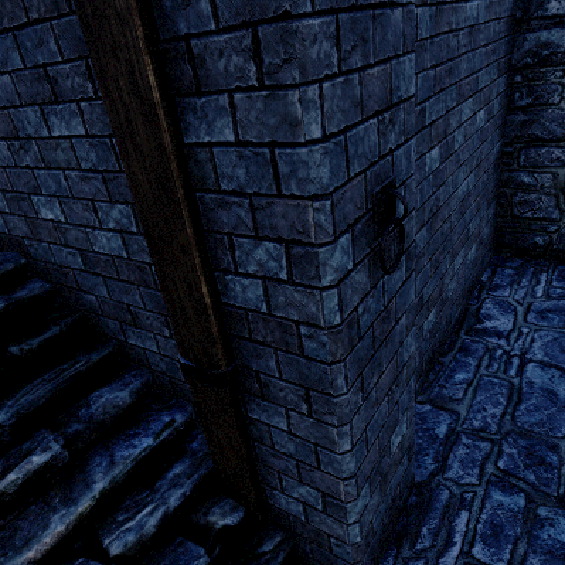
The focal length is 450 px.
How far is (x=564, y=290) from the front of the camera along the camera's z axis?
5.51 m

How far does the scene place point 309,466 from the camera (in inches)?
95.7

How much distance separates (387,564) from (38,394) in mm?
2610

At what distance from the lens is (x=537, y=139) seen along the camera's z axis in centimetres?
558

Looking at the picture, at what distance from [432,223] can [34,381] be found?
128 inches

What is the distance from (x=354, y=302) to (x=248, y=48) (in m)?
1.07

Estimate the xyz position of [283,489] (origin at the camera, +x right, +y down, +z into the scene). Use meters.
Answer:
(0.01, 1.24, 2.70)

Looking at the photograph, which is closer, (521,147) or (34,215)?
(34,215)

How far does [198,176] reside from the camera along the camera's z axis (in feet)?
6.16

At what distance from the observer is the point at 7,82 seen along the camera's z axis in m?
2.68

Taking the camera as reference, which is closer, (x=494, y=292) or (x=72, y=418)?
(x=72, y=418)

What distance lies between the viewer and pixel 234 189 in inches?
70.9

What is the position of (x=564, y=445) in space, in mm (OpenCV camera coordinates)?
(2246, 1300, 3621)

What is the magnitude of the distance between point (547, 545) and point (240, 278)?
9.07ft

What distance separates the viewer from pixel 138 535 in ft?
8.79

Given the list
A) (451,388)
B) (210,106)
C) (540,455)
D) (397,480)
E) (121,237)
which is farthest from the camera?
(451,388)

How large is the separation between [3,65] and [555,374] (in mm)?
5008

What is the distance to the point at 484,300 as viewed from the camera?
5557mm

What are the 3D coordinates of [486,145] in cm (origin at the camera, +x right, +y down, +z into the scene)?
(222, -149, 496)

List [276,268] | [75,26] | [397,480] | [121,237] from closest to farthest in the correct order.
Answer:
[276,268] → [75,26] → [121,237] → [397,480]

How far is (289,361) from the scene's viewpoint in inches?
83.2

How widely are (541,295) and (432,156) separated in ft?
9.96

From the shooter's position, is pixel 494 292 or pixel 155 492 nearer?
pixel 155 492
